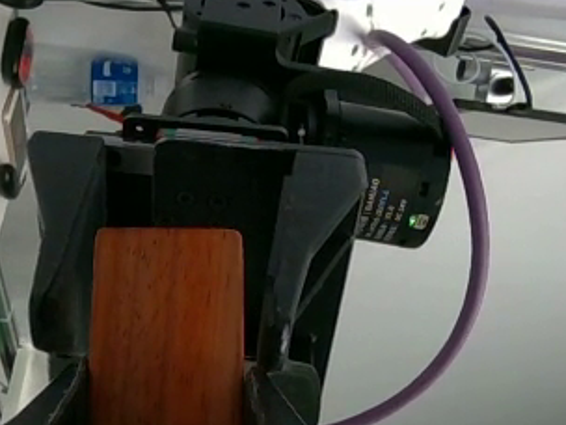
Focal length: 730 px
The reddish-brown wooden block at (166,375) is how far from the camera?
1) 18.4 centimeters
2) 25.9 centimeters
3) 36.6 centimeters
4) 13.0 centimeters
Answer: 4) 13.0 centimeters
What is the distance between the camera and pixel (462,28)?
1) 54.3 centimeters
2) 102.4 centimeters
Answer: 1) 54.3 centimeters
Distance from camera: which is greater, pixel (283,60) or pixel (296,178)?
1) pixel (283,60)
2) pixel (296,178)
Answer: 1) pixel (283,60)
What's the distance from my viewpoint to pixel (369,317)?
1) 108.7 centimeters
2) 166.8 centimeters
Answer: 2) 166.8 centimeters
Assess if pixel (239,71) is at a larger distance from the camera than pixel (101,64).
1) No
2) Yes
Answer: 1) No
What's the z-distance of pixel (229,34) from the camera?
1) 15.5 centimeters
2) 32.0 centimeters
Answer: 2) 32.0 centimeters
